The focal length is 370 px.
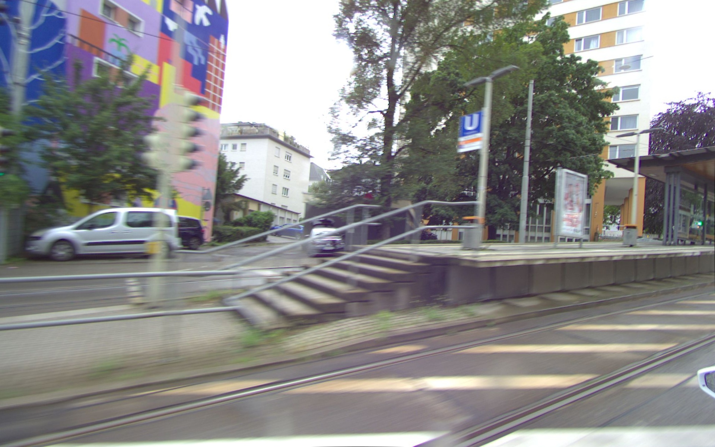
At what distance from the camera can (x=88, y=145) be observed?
14134 mm

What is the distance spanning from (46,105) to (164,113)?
9.97 metres

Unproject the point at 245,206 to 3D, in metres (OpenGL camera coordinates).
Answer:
(-10.60, 1.74, -33.99)

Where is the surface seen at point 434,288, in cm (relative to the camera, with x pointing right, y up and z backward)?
(126, -101, -622)

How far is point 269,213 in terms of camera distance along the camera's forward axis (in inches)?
1165

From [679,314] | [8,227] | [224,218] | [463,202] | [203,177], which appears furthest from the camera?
[224,218]

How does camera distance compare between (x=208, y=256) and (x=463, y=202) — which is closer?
(x=208, y=256)

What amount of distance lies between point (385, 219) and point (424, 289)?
474 inches

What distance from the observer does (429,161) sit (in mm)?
16661

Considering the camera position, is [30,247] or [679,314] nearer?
[679,314]

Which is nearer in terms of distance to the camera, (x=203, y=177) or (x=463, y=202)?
(x=203, y=177)

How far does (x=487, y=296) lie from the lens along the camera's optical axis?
6.60m

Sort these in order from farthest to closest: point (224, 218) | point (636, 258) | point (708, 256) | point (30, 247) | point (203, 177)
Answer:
point (224, 218)
point (203, 177)
point (708, 256)
point (30, 247)
point (636, 258)

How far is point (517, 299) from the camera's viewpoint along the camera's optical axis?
6.48 meters

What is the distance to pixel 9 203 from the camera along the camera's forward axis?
1117 cm

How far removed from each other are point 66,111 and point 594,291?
16.7 meters

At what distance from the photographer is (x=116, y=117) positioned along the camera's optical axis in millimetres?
14757

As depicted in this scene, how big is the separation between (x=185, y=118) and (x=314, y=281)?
11.8 feet

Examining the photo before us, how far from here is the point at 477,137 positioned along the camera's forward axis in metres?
8.90

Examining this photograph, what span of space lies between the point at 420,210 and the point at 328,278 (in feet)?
93.0

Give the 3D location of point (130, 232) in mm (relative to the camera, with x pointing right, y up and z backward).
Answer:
(-7899, -210, -12597)

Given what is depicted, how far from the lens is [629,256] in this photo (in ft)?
33.3

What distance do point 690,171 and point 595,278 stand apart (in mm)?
11399
